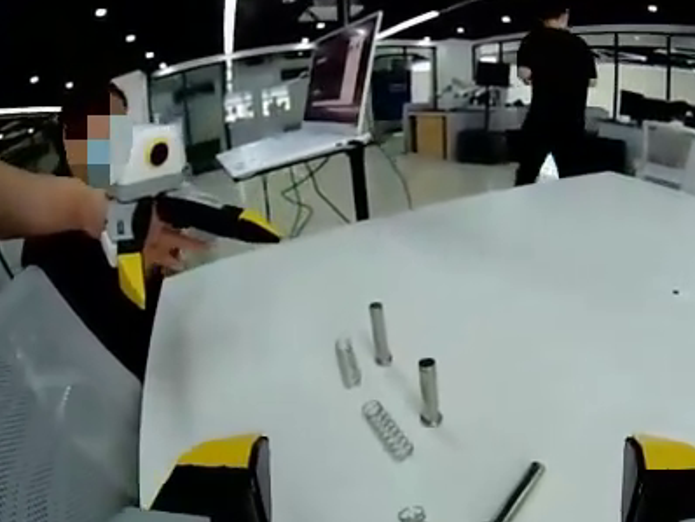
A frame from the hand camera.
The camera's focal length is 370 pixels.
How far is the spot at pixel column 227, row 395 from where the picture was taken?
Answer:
315 mm.
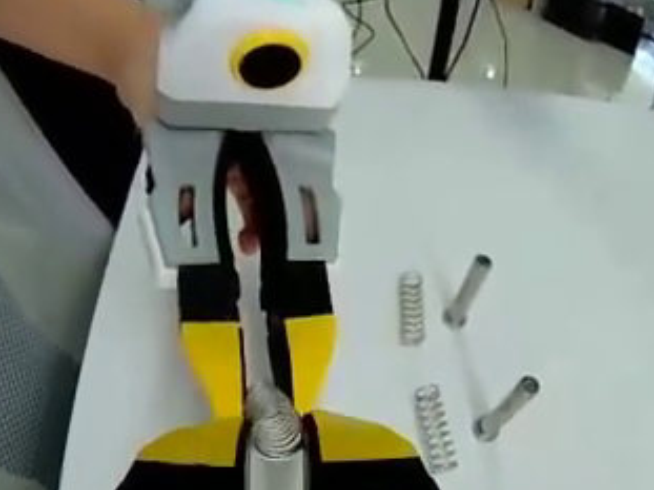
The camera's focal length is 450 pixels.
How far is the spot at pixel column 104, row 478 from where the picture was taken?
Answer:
192 mm.
